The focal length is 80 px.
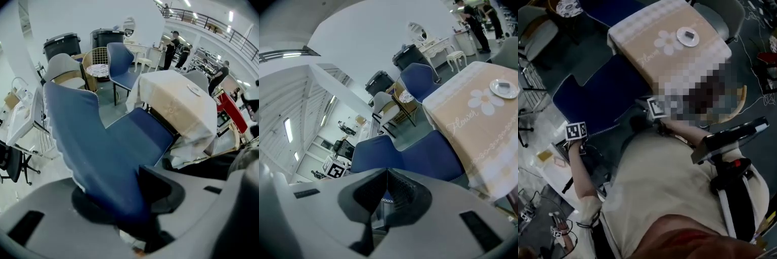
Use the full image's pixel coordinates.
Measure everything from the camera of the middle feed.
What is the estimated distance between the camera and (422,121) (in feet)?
4.166

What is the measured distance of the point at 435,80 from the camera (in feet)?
4.467

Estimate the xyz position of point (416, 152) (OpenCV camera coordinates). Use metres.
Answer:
(0.227, 0.182, 0.583)

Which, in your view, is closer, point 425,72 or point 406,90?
point 425,72

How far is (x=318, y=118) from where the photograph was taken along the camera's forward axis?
134.47 inches

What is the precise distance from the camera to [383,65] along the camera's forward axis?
1.659m

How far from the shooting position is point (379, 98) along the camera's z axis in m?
1.381

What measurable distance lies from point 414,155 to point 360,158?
406mm

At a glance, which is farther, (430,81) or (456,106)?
(430,81)

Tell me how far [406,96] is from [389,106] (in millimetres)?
445

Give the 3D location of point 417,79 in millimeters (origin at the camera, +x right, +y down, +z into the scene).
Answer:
(358, -620, 812)

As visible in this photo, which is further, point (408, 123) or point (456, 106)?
point (408, 123)

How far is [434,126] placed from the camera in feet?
2.040

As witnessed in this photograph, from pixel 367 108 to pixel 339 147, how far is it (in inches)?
53.33

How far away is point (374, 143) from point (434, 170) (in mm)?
437

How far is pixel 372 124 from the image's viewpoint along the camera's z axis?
152.2 centimetres

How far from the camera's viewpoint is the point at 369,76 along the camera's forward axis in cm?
186.3
